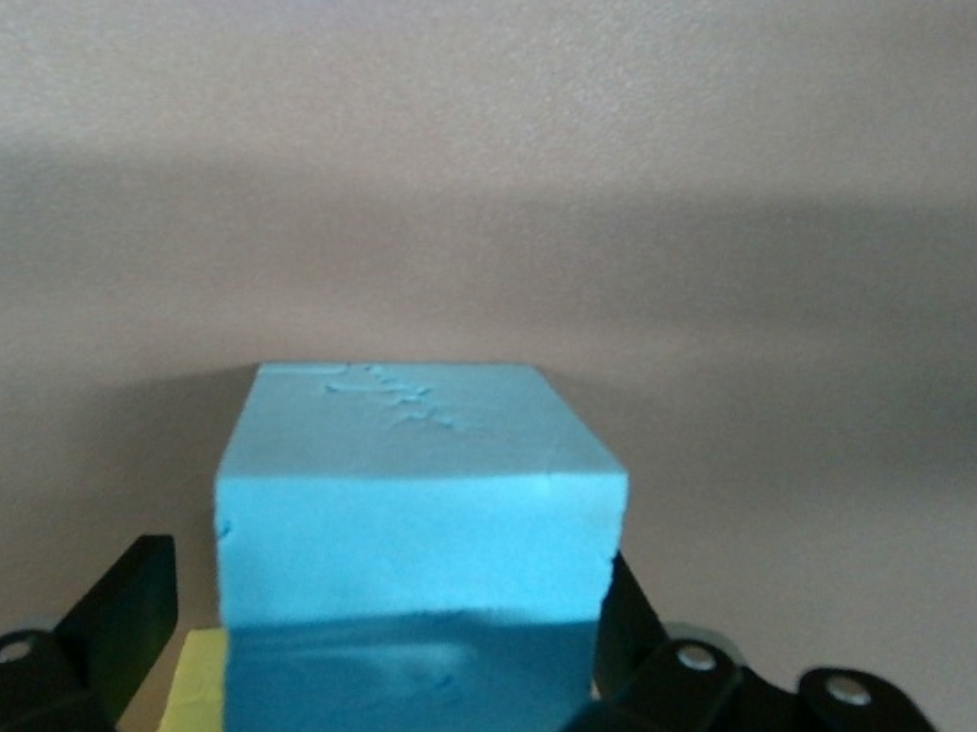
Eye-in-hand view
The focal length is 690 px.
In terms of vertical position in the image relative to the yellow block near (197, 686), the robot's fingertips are further up.
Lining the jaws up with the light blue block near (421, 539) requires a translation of 1.0 cm to the right and 3.4 cm up.
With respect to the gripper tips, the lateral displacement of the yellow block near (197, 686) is 3.9 cm to the left.
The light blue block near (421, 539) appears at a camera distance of 10.4 cm.
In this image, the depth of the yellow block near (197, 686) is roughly 14.9 cm.
